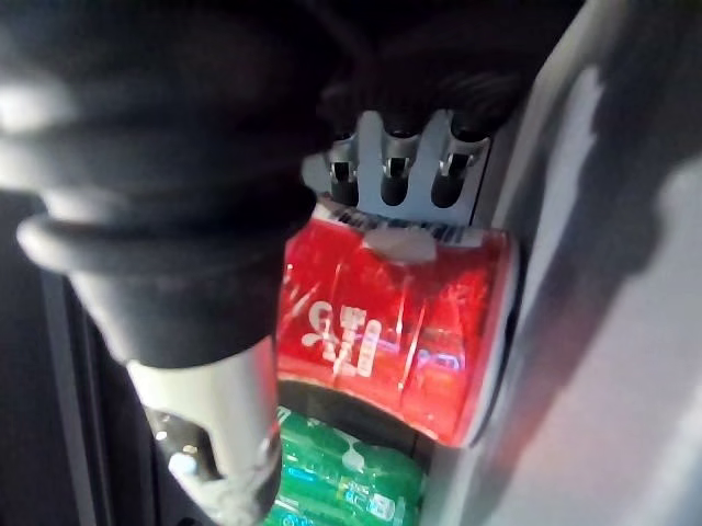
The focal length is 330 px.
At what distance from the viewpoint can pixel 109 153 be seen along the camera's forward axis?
0.145 ft

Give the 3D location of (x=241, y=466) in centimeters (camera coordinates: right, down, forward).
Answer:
(-2.4, 4.6, 8.1)

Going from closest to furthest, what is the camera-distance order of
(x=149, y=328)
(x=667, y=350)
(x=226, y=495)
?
(x=667, y=350)
(x=149, y=328)
(x=226, y=495)

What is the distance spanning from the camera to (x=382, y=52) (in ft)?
0.207

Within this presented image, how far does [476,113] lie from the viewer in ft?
0.307

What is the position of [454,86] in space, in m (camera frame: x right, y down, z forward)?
(0.026, -0.044, 0.077)

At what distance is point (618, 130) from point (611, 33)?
2.9 cm

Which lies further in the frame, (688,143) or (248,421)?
(248,421)

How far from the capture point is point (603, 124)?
70 millimetres

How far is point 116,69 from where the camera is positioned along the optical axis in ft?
0.128

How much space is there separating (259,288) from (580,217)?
0.231ft

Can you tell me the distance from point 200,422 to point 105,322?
0.029m

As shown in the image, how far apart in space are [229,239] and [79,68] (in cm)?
2.8

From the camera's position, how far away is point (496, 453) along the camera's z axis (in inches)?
4.01

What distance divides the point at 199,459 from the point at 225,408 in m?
0.016

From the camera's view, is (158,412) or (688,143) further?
(158,412)

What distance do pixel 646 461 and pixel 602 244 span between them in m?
0.037

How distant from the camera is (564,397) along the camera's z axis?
66 millimetres

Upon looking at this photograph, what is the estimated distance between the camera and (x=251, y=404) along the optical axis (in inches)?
3.00

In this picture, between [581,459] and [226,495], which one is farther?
[226,495]

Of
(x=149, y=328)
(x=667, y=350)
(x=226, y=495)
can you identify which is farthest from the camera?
(x=226, y=495)

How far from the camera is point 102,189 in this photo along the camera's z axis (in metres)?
0.047

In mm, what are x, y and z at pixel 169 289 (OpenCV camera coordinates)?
(-30, 3, 58)
